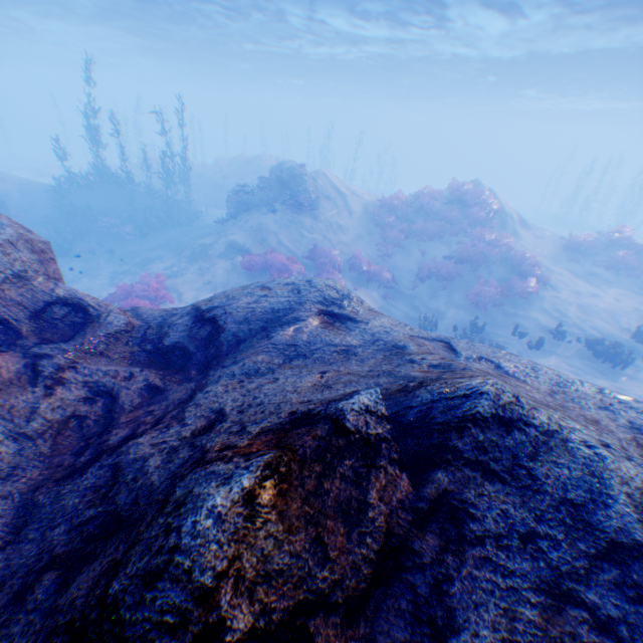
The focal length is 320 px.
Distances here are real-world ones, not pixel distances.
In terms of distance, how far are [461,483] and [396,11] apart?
24.8 meters

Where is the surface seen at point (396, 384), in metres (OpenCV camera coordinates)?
(0.74, 0.62, 3.20)

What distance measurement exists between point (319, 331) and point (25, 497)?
3544 millimetres

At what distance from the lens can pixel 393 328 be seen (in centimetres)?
535

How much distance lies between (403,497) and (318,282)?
399 cm

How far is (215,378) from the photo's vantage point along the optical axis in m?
4.10

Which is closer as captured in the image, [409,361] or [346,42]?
[409,361]

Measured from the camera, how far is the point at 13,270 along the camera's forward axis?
4.30 m

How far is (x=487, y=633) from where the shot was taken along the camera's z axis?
6.66 ft

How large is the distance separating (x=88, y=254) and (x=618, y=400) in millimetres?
21786

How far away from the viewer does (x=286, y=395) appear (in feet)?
10.9

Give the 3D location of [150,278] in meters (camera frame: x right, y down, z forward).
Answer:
(-7.13, -1.78, 13.38)

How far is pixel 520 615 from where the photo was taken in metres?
2.12

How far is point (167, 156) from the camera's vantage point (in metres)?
20.0

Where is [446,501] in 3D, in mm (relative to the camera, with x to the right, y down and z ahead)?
(942, 1357, 2420)

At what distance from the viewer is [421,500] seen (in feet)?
7.89

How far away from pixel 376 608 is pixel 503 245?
16871 mm

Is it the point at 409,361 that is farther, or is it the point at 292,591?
the point at 409,361

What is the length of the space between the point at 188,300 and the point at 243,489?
1243 centimetres

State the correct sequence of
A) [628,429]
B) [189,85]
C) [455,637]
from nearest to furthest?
[455,637]
[628,429]
[189,85]

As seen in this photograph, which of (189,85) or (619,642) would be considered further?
(189,85)

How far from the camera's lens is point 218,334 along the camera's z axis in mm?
4891

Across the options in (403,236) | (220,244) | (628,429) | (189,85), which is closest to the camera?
(628,429)
